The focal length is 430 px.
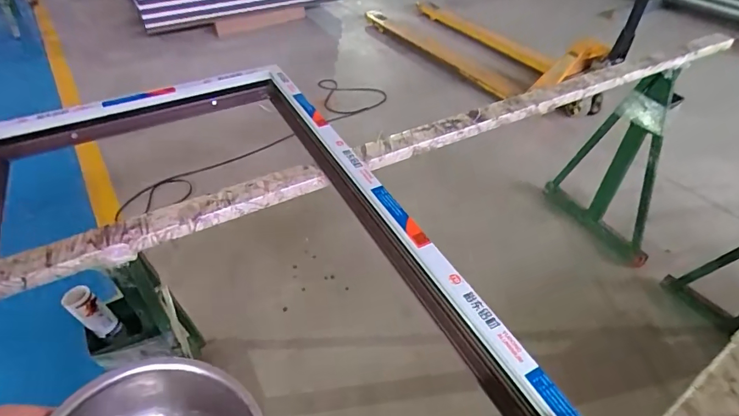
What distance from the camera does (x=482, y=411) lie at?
1.26 meters

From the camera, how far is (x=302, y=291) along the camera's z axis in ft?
5.38

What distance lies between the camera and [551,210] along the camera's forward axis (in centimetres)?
183.1

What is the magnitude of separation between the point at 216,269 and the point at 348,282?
0.49 metres

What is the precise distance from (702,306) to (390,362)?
115.3 centimetres

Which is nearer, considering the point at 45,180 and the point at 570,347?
the point at 570,347

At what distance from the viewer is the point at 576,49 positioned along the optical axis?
2499 mm

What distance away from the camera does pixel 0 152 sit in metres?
0.93

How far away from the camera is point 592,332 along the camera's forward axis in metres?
1.68

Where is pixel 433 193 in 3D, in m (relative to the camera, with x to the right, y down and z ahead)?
(0.266, -0.058, 1.765)

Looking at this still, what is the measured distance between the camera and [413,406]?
4.326 feet

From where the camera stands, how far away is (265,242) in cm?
169.4

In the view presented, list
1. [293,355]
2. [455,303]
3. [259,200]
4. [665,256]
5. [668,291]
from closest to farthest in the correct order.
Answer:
[455,303]
[259,200]
[293,355]
[668,291]
[665,256]

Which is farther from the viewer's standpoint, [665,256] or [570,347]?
[665,256]

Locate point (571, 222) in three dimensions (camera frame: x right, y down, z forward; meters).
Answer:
(0.877, 0.061, 1.827)

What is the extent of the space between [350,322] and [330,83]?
176.2 cm

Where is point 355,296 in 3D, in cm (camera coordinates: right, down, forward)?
(-5.1, 33.6, 163.1)

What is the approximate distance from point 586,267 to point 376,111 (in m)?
1.52

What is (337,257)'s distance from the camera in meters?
1.74

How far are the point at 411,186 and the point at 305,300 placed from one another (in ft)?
2.00

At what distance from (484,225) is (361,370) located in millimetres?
808

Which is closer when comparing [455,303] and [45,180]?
[455,303]

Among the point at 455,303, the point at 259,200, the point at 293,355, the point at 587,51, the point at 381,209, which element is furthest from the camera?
the point at 587,51
